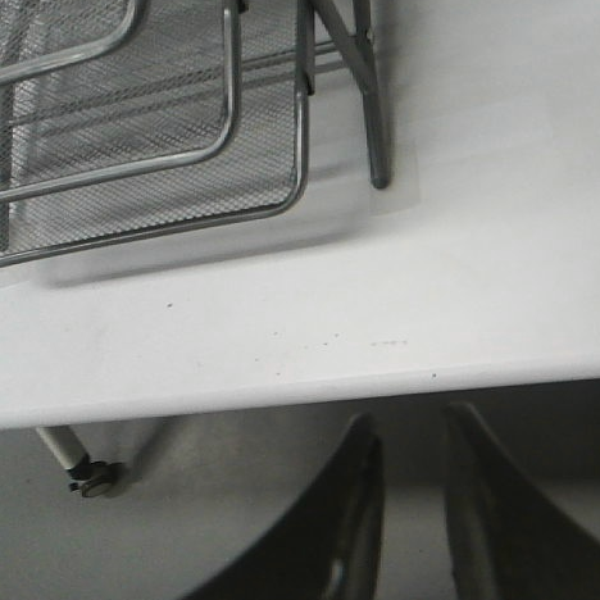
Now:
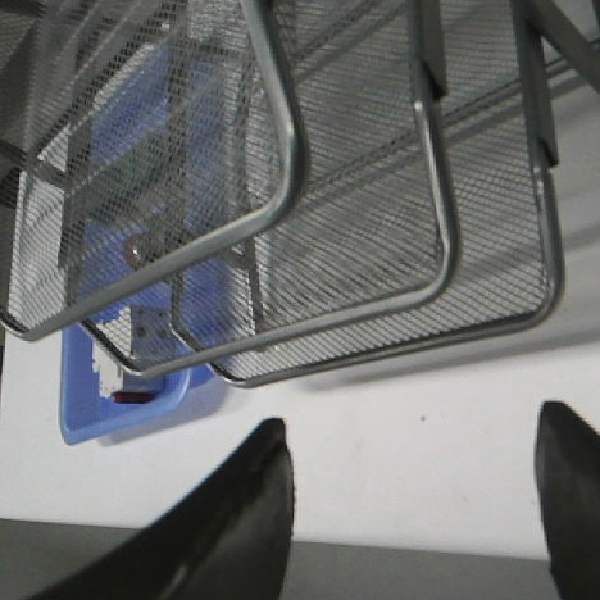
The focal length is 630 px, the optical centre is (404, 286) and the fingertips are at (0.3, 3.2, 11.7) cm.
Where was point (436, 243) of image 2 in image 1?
[222, 111]
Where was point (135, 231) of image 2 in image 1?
out of view
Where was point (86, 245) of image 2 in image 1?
out of view
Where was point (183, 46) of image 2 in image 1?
out of view
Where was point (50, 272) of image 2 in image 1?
out of view
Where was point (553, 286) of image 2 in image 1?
[298, 182]
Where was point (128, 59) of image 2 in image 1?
out of view
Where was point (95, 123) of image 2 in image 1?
out of view
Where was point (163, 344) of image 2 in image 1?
out of view
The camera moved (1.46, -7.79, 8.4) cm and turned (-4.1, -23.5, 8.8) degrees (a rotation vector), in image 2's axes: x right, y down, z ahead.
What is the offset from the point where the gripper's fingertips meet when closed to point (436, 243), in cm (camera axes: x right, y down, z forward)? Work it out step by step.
Same point in image 1: (222, 111)
Lens distortion: small
With the camera's turn undone = (222, 111) rotated by (4.1, 23.5, -8.8) degrees = (456, 79)
Disparity in y = 79 - 243 = -164 px
Pixels from centre = 79 - 286 = -207 px
Depth = (focal length × move down - pixels from centre × move ahead) / disparity = (630 × (-7.79) - (-207) × 8.4) / (-164) = (-4907.7 - (-1738.8)) / (-164) = -3168.9 / (-164) = 19.3 cm
Right of the camera = (x - centre x) × depth / focal length = (436 - 404) × 19.3 / 630 = 1.0 cm
Down from the camera = (y - centre y) × depth / focal length = (243 - 286) × 19.3 / 630 = -1.3 cm
Offset = (right, down, depth) - fingertips = (1.0, -1.3, 19.3) - (0.3, 3.2, 11.7) = (0.7, -4.5, 7.6) cm
Between the fingers? no
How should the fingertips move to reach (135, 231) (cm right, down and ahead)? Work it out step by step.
Same point in image 1: out of view, so can't triangulate
Depth by eye ≈ 23.2 cm
Right of the camera = (x - centre x) × depth / focal length = (135 - 404) × 23.2 / 630 = -9.9 cm
Down from the camera = (y - centre y) × depth / focal length = (231 - 286) × 23.2 / 630 = -2.0 cm
Offset = (right, down, depth) - fingertips = (-9.9, -2.0, 23.2) - (0.3, 3.2, 11.7) = (-10.2, -5.2, 11.5) cm
Between the fingers? no
